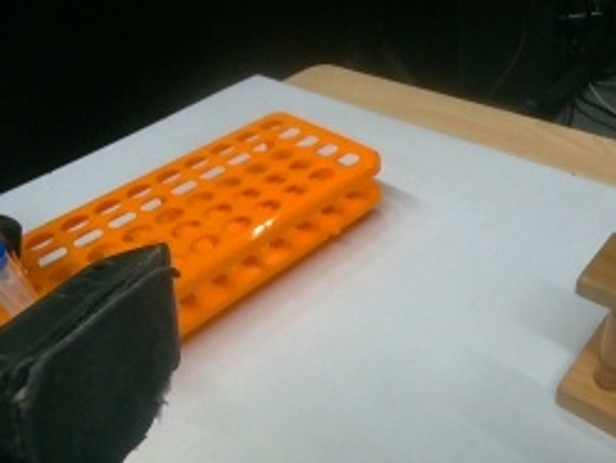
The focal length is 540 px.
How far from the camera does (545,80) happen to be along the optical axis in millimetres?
1562

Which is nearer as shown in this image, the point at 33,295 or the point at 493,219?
the point at 33,295

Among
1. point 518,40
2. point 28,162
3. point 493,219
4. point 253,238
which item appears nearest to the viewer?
point 253,238

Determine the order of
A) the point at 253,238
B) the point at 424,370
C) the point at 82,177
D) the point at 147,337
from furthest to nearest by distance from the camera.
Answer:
the point at 82,177 > the point at 253,238 > the point at 424,370 > the point at 147,337

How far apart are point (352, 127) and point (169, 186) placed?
0.197m

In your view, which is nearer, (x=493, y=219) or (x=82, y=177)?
(x=493, y=219)

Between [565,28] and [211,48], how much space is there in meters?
1.047

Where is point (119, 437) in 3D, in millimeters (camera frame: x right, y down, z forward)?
(-25, 27, 75)

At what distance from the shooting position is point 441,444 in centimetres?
24.4

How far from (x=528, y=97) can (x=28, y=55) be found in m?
1.285

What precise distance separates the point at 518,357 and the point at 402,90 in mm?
398

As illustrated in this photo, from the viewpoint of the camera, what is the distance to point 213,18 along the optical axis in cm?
136.6

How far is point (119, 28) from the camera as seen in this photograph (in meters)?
1.193

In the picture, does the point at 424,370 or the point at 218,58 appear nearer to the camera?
the point at 424,370

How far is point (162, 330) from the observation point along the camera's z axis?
0.277 ft

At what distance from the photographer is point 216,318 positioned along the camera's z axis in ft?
1.124

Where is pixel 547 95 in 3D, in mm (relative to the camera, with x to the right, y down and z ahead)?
(752, -429, 1601)

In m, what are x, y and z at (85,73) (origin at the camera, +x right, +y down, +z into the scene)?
(-0.447, -0.323, 1.166)

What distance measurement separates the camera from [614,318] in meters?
0.205

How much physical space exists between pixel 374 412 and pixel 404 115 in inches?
14.12

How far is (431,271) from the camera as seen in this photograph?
0.335 metres

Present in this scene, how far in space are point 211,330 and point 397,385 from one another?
4.76 inches

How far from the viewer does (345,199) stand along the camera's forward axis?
377 millimetres
